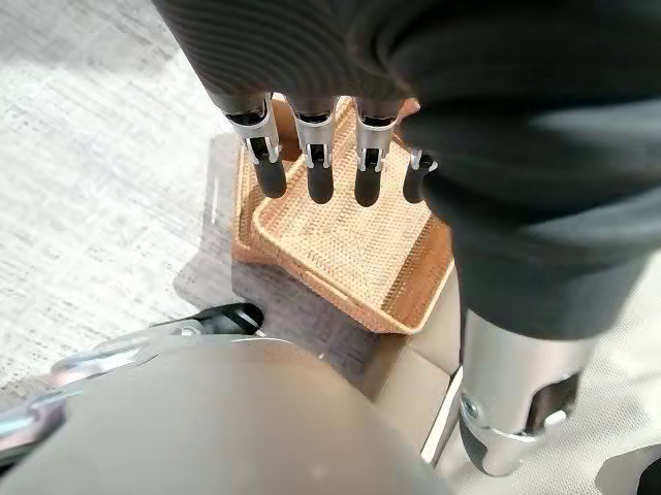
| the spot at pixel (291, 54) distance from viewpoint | 0.066 meters |
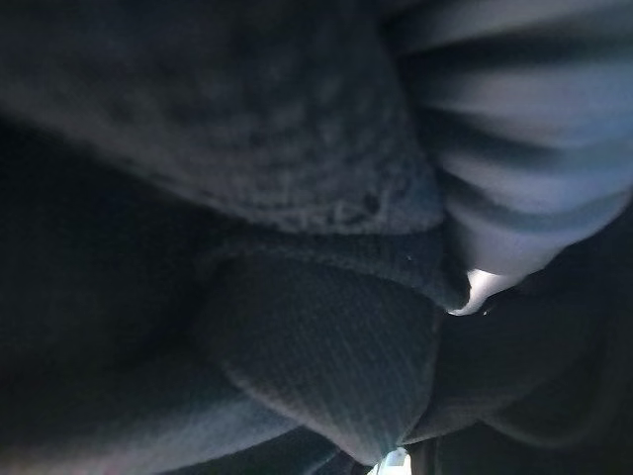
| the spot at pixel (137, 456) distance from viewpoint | 0.089 meters |
